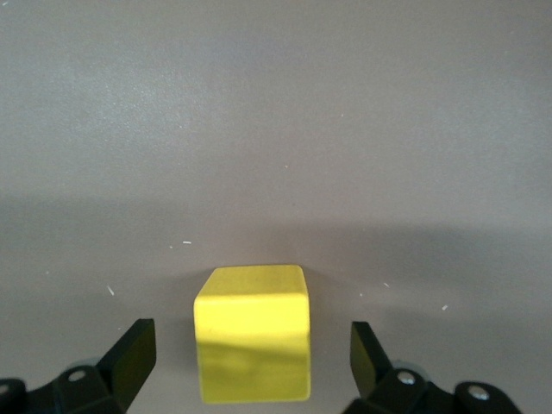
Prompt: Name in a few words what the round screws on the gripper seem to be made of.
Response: Shiny metal

Prompt: Please identify which of the block near [253, 343] and the surface at [210, 159] is nearest the camera. Tell me briefly.
Response: The block near [253, 343] is nearer the lens.

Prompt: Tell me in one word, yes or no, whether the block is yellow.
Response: Yes

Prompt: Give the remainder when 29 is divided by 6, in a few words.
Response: The remainder is 5

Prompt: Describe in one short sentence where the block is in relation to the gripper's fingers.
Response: The block is between the two gripper fingers, on the grey surface.

